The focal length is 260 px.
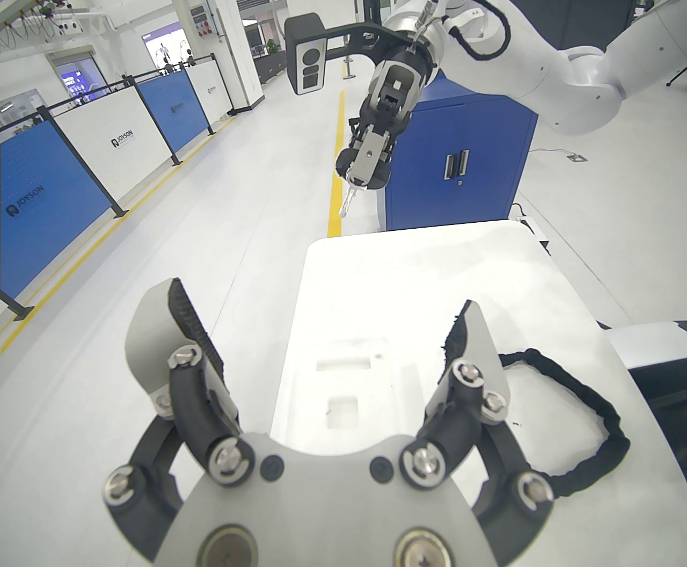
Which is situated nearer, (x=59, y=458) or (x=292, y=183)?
(x=59, y=458)

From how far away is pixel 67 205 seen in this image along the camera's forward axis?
2.33 metres

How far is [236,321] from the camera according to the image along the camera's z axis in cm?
144.2

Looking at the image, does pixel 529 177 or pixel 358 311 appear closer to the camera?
pixel 358 311

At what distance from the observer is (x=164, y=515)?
5.6cm

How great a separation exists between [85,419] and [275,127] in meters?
4.41

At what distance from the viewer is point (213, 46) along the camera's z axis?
15.031ft

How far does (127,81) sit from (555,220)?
492.5 centimetres

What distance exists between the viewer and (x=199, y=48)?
4.58 metres

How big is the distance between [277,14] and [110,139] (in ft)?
18.41

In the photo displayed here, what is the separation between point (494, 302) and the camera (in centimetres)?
52.6

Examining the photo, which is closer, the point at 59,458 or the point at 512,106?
the point at 512,106

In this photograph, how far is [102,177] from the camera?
2675mm

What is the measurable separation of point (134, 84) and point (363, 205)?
3605mm

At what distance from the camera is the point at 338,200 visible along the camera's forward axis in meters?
2.15

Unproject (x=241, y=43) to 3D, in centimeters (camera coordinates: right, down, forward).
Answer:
(-173.9, -483.9, 478.5)

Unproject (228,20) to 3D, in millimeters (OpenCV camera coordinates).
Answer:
(-1871, -5007, 4419)
